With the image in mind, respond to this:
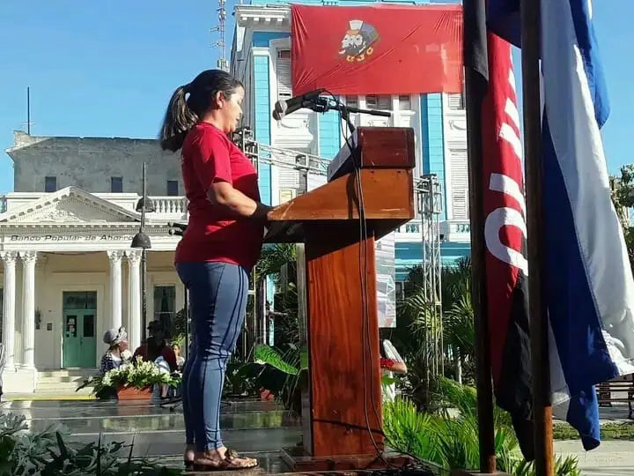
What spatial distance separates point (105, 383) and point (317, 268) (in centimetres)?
742

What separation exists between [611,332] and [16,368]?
3204 cm

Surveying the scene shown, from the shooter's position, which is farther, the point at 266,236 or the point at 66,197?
the point at 66,197

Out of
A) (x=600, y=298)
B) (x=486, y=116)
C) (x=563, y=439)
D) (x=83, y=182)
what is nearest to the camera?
(x=600, y=298)

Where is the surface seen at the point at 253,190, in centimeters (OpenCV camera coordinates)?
(-27, -20, 332)

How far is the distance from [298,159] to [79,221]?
18366 mm

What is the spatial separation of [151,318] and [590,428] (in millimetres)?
34544

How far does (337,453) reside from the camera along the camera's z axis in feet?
10.4

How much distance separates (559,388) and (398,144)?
1.14 meters

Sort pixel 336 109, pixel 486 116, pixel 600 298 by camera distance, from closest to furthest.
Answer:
1. pixel 600 298
2. pixel 486 116
3. pixel 336 109

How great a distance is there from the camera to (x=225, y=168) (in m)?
3.09

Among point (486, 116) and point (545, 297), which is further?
point (486, 116)

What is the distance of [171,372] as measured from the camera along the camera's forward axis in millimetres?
11914

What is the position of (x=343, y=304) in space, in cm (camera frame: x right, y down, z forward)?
(11, 27, 321)

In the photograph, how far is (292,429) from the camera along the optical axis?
16.0 feet

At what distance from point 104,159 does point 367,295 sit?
37.8 meters

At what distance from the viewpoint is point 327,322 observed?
3182mm

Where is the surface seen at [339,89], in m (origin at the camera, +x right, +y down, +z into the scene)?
(0.79, -5.20, 27.89)

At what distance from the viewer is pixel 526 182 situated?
2.69m

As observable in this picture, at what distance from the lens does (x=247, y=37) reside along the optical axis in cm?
2950

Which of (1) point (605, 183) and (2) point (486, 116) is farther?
(2) point (486, 116)

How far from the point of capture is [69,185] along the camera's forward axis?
3859 centimetres

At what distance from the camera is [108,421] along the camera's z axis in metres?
5.80
